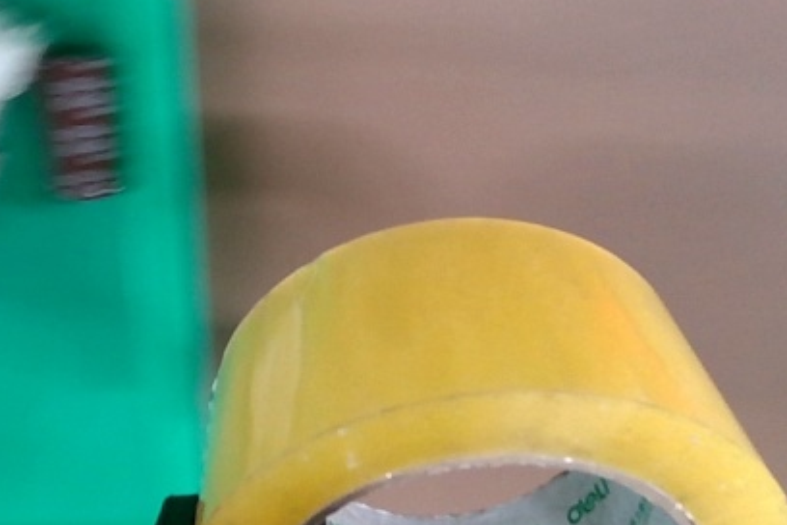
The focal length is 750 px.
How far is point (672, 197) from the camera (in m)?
0.310
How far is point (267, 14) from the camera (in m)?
0.267
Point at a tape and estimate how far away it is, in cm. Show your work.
Pixel: (467, 342)
Edge pixels: (208, 456), (760, 462)
Span in the image = √((760 − 208)² + (462 − 456)²) = 552 px
Real span ≈ 9.2 cm
Depth = focal length × real span ÷ span in the image = 750 × 9.2 ÷ 552 = 12.5 cm
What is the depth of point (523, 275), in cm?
13.2
